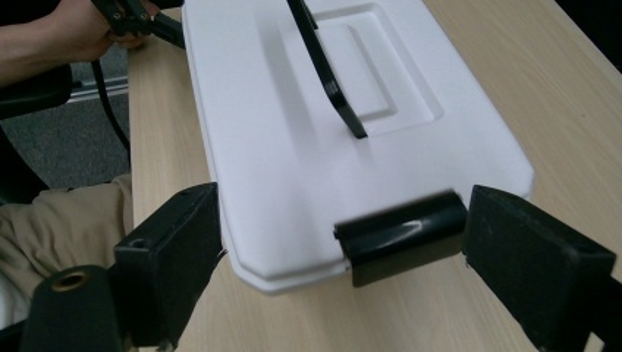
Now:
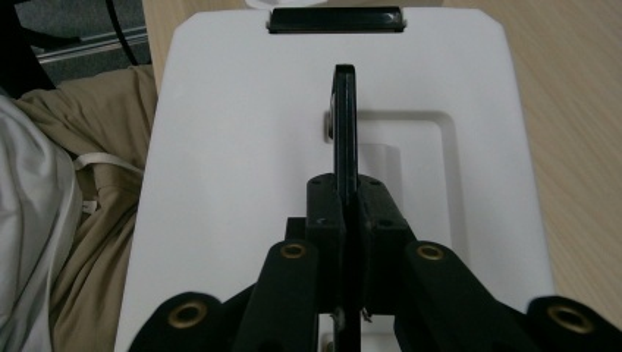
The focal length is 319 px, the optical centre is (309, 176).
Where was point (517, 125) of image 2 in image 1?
out of view
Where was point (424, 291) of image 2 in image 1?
on the gripper
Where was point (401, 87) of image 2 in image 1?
out of view
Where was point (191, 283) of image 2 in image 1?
out of view
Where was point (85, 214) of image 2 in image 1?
out of view
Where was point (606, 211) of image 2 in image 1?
out of view
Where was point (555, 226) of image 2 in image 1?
out of view
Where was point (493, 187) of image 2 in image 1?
out of view
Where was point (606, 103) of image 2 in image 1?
out of view
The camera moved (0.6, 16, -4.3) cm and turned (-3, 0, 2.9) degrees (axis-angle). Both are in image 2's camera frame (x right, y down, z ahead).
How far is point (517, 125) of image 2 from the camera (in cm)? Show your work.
In image 1: out of view, so can't triangulate
Depth by eye ≈ 14.9 cm
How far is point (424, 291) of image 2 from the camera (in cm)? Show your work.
In image 1: it moves with the camera, so can't triangulate
Depth by eye ≈ 5.9 cm
